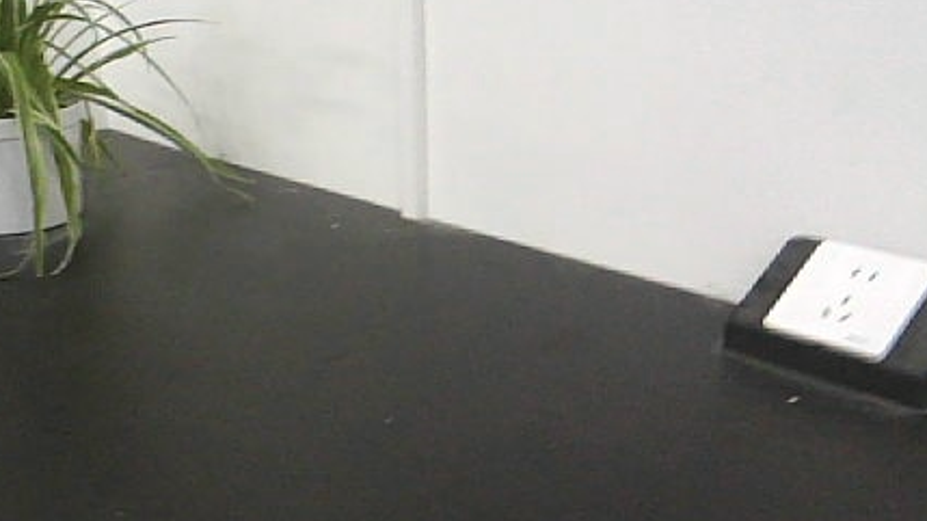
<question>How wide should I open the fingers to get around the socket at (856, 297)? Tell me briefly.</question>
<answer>The socket at (856, 297) is approximately 0.082 metres in width.</answer>
